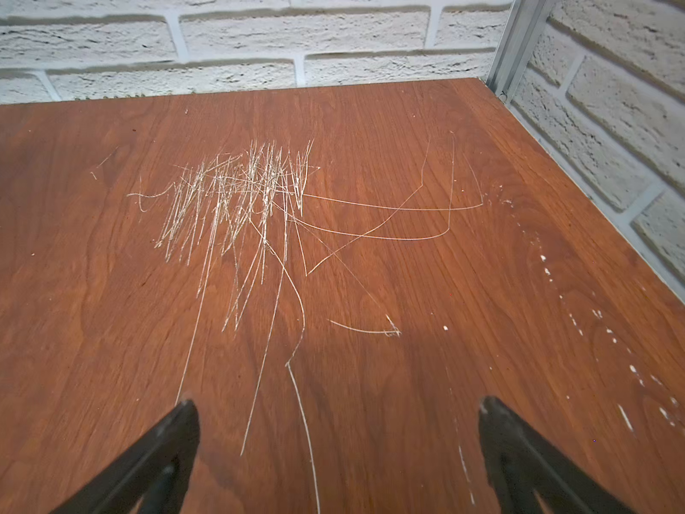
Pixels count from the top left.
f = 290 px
distance from camera to point (556,166)?
A) 9.4 centimeters B) 19.2 centimeters C) 27.4 centimeters D) 13.4 centimeters
C) 27.4 centimeters
Say the depth of point (534,208).
A) 24.4 centimeters B) 9.6 centimeters C) 6.0 centimeters D) 15.3 centimeters
A) 24.4 centimeters
Okay, point (476,131) versus point (421,307): which one's closer to the camera?
A) point (476,131) B) point (421,307)
B) point (421,307)
Give an estimate of the distance between point (116,200) and point (476,131).
A) 18.5 centimeters B) 35.4 centimeters C) 67.8 centimeters D) 129.8 centimeters
B) 35.4 centimeters
Ranking point (84,97) and point (116,200) by distance from the camera, which comes out farther?
A) point (84,97) B) point (116,200)
A) point (84,97)
Camera-to-point (316,37) range?
A) 16.5 centimeters B) 75.1 centimeters C) 35.2 centimeters D) 160.3 centimeters
C) 35.2 centimeters
how far between point (84,97) and point (534,208)
A) 52.5 centimeters B) 163.2 centimeters C) 29.8 centimeters D) 92.6 centimeters
A) 52.5 centimeters
How far is point (421,307) located from point (316,37)?
A) 21.4 centimeters B) 33.7 centimeters C) 13.7 centimeters
B) 33.7 centimeters
